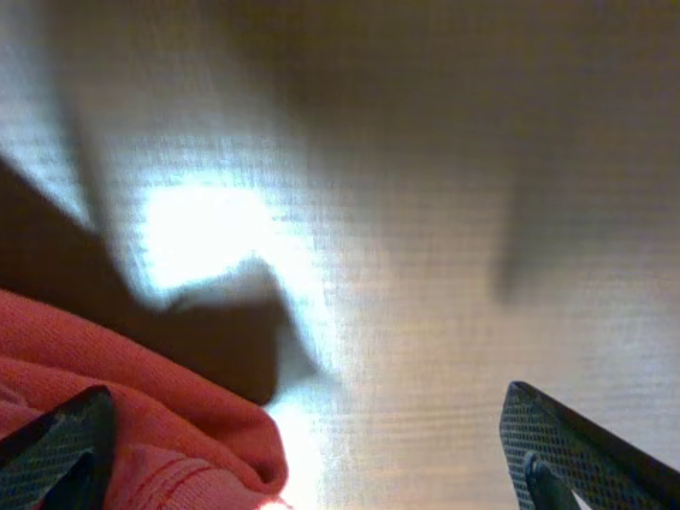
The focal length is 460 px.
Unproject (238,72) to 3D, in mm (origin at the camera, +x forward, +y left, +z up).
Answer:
(79, 18, 32)

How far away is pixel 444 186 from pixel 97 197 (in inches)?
2.75

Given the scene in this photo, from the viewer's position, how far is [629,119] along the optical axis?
9.8 centimetres

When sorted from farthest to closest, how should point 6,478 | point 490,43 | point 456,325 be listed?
point 456,325 → point 490,43 → point 6,478

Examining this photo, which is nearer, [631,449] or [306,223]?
[631,449]

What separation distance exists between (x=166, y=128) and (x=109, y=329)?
5.0 centimetres

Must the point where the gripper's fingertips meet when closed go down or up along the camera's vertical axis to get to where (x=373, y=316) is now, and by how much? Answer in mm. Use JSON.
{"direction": "up", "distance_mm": 19}

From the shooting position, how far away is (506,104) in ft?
0.298

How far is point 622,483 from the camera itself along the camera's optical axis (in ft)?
0.210

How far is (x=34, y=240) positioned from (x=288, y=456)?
0.092 meters

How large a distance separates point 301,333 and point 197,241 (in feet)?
0.114

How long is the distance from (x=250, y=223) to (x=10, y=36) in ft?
0.168

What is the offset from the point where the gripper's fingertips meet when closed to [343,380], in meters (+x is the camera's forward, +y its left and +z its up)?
(0.028, -0.008, 0.001)

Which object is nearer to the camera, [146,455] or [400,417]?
[146,455]

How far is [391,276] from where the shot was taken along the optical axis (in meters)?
0.108

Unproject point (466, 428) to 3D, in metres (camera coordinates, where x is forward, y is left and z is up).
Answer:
(0.142, -0.038, -0.053)

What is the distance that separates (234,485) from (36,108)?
3.58 inches

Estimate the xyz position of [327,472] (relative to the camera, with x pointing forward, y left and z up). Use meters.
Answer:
(0.142, 0.004, -0.067)

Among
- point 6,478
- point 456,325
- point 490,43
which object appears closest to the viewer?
point 6,478

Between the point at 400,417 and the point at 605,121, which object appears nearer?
the point at 605,121

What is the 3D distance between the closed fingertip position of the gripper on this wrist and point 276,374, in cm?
2.5

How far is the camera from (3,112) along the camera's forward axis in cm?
7.5

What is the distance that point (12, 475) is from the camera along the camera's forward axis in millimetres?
60

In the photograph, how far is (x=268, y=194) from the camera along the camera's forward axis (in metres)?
0.092

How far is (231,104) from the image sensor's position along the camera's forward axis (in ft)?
0.267

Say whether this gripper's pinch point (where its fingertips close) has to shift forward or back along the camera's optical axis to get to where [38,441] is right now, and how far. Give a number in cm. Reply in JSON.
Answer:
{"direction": "back", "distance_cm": 2.8}

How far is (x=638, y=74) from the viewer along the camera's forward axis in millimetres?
93
